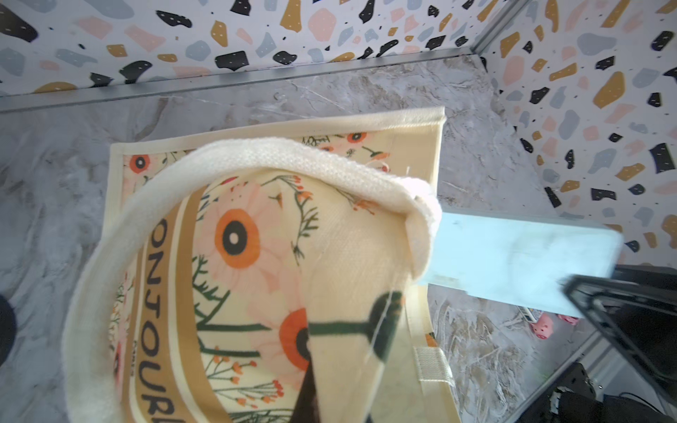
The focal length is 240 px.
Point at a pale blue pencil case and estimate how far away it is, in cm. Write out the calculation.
Pixel: (513, 256)
Edge pixels: (512, 304), (530, 220)
Span in the image = √((530 - 512)² + (304 - 220)²) = 86 px
Physical span ≈ 5.9 cm
Distance = focal length · physical span / span in the image = 240 · 5.9 / 86 = 16.5 cm
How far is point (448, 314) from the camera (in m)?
0.445
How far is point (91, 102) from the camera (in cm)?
35.2
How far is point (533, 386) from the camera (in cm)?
46.4
